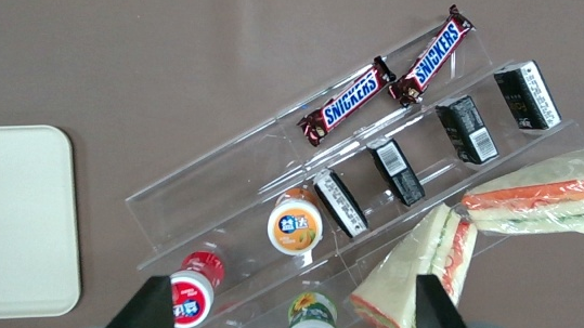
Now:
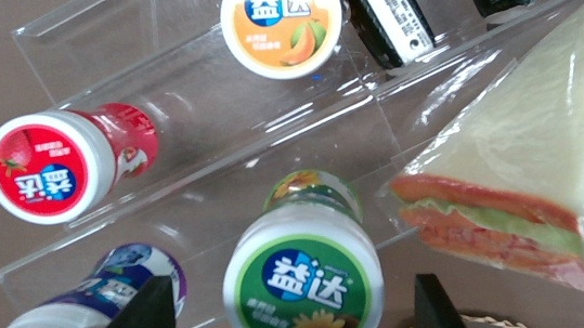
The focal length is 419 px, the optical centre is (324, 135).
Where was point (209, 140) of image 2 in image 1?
[243, 255]
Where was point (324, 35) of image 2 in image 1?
[315, 235]
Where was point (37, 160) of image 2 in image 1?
[181, 298]
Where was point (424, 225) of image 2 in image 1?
[363, 318]
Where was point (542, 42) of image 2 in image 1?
[414, 228]
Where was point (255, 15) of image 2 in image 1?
[283, 228]
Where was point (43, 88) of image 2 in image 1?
[138, 228]
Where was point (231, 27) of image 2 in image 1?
[272, 233]
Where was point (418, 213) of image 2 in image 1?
[361, 313]
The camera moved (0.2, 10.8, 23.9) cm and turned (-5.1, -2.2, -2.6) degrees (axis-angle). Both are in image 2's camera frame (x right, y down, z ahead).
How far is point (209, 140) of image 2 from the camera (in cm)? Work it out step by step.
Same point in image 1: (243, 255)
Lens distortion: small
Corrected for the turn = (243, 255) rotated by (5.1, 2.2, 2.6) degrees = (257, 212)
Parallax in y = 212 − 140 = 72 px
Pixels from centre = 212 − 135 = 77 px
Depth = (focal length × move down − pixels from centre × move ahead) ÷ parallax = (419 × 10.8 − 77 × 23.9) ÷ 72 = (4525.2 − 1840.3) ÷ 72 = 2684.9 ÷ 72 = 37.3 cm
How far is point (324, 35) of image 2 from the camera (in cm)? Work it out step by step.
Same point in image 1: (315, 235)
Lens distortion: small
Corrected for the turn = (315, 235) rotated by (5.1, 2.2, 2.6) degrees = (327, 196)
Parallax in y = 196 − 35 = 161 px
Pixels from centre = 196 − 135 = 61 px
Depth = (focal length × move down − pixels from centre × move ahead) ÷ parallax = (419 × 10.8 − 61 × 23.9) ÷ 161 = (4525.2 − 1457.9) ÷ 161 = 3067.3 ÷ 161 = 19.1 cm
